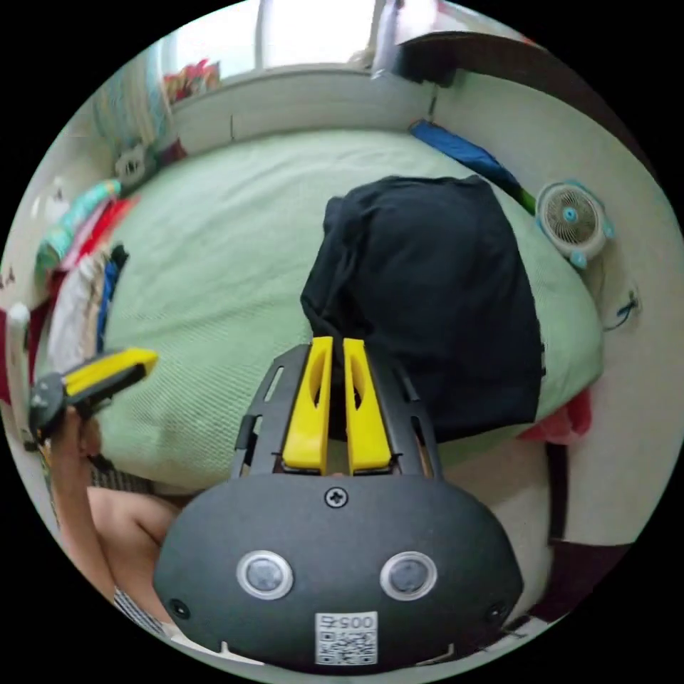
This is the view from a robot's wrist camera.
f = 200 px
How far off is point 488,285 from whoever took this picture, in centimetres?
That's 19.2 cm.

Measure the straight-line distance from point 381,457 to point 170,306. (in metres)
The distance is about 0.397 m.

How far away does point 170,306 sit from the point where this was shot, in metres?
0.269 m, roughly.

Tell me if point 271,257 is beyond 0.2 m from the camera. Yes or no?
Yes

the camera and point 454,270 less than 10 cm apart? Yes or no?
No

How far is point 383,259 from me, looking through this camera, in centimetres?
Roughly 21.3 cm.

